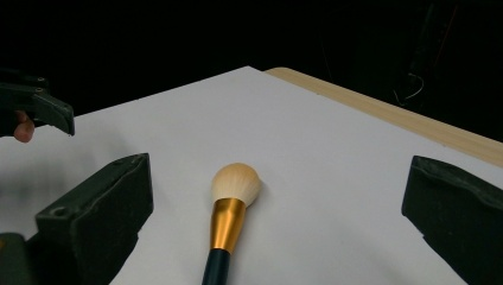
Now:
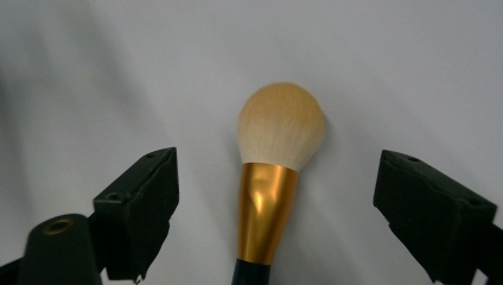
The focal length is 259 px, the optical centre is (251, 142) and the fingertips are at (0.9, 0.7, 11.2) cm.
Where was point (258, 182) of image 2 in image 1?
[221, 207]
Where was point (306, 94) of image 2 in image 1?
[248, 165]
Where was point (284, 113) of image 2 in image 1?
[234, 172]
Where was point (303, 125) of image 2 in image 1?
[244, 177]
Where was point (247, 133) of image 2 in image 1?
[215, 185]
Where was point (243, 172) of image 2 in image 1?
[213, 206]
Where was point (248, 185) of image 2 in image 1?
[216, 211]
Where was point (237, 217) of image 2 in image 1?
[210, 230]
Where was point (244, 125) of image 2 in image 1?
[214, 182]
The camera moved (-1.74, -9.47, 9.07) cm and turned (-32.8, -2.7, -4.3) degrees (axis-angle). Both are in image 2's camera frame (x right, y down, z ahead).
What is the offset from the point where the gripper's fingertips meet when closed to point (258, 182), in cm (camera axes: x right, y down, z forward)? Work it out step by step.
In image 1: (221, 207)
Lens distortion: small
Corrected for the turn = (221, 207) rotated by (32.8, 2.7, 4.3) degrees = (234, 52)
Parallax in y = 52 - 182 = -130 px
Pixels from centre = 52 - 142 = -90 px
Depth = (focal length * move down - pixels from centre * move ahead) / parallax = (259 * (-9.47) - (-90) * 9.07) / (-130) = (-2452.73 - (-816.3)) / (-130) = -1636.43 / (-130) = 12.6 cm
Right of the camera = (x - centre x) * depth / focal length = (258 - 251) * 12.6 / 259 = 0.3 cm
Down from the camera = (y - centre y) * depth / focal length = (182 - 142) * 12.6 / 259 = 1.9 cm
From the fingertips = (right, down, depth) - fingertips = (0.3, 1.9, 12.6) - (0.9, 0.7, 11.2) = (-0.6, 1.2, 1.4) cm
Would the fingertips close on that exact spot? maybe
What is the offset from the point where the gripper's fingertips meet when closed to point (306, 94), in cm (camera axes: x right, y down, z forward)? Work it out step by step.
In image 1: (248, 165)
Lens distortion: small
Corrected for the turn = (248, 165) rotated by (32.8, 2.7, 4.3) degrees = (265, 6)
Parallax in y = 6 - 94 = -88 px
Pixels from centre = 6 - 142 = -136 px
Depth = (focal length * move down - pixels from centre * move ahead) / parallax = (259 * (-9.47) - (-136) * 9.07) / (-88) = (-2452.73 - (-1233.52)) / (-88) = -1219.21 / (-88) = 13.9 cm
Right of the camera = (x - centre x) * depth / focal length = (306 - 251) * 13.9 / 259 = 3.0 cm
Down from the camera = (y - centre y) * depth / focal length = (94 - 142) * 13.9 / 259 = -2.6 cm
From the fingertips = (right, down, depth) - fingertips = (3.0, -2.6, 13.9) - (0.9, 0.7, 11.2) = (2.1, -3.3, 2.7) cm
Would the fingertips close on that exact spot? no
